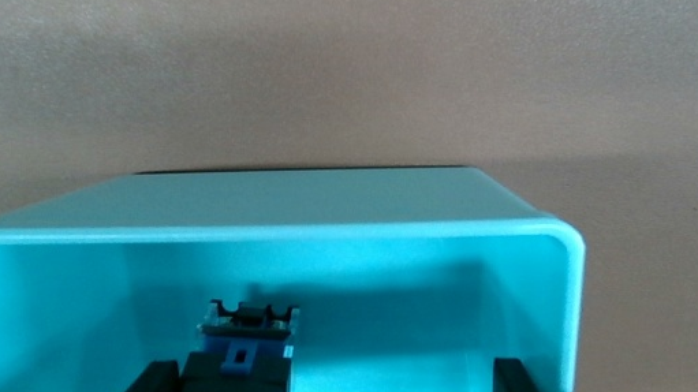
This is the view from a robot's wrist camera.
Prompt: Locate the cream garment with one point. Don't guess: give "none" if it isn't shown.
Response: none

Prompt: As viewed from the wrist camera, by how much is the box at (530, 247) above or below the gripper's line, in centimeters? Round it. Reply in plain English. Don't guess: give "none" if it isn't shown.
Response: 4cm up.

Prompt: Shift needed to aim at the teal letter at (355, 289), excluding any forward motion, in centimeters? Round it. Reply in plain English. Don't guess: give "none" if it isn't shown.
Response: none

